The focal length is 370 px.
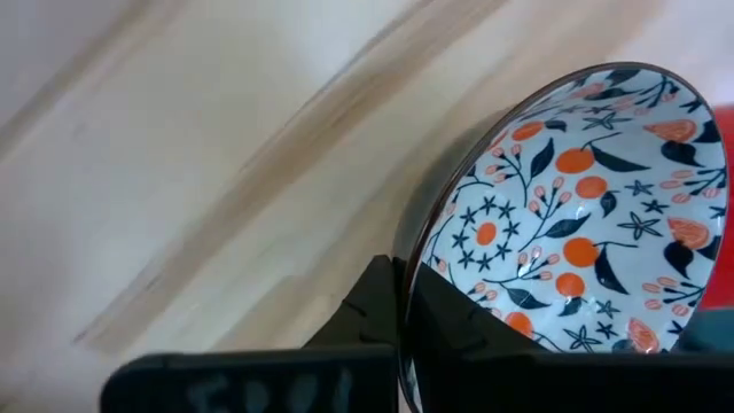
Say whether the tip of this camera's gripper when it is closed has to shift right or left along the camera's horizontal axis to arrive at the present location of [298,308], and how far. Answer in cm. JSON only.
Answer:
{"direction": "left", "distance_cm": 4.3}

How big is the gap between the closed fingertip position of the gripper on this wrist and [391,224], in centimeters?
6.2

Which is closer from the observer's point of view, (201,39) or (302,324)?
(201,39)

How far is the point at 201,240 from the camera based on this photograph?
0.14m

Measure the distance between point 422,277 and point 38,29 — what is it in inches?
4.92

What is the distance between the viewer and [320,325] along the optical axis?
0.18 meters

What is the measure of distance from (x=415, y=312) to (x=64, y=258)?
0.12 m

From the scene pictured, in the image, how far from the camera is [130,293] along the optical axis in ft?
0.46

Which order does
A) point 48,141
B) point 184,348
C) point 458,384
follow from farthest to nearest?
point 184,348
point 48,141
point 458,384

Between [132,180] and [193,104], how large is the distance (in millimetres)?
33

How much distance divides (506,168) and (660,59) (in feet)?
0.40

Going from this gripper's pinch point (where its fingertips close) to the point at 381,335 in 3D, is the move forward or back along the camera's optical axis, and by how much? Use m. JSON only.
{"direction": "back", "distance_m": 0.047}

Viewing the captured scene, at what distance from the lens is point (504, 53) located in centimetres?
15.7

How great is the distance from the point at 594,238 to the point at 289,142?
0.14m

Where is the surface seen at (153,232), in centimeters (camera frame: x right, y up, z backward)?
(-7.9, -0.8, -13.4)

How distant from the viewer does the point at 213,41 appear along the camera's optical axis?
118mm

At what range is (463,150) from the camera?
0.17 metres

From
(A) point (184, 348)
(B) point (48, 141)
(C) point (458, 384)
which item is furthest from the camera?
(A) point (184, 348)

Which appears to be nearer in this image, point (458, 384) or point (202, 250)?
point (458, 384)

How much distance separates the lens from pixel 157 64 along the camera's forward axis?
0.12m

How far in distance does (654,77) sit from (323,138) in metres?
0.11

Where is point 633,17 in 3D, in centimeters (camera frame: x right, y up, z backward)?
(12.5, 9.1, -17.4)

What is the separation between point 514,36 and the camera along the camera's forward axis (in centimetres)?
15.6

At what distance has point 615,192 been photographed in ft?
0.51

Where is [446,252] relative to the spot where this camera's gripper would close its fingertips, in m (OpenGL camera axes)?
(0.021, 0.002, -0.039)

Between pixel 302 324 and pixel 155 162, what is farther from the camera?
pixel 302 324

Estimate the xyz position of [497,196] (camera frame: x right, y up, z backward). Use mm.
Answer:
(52, 5, -152)
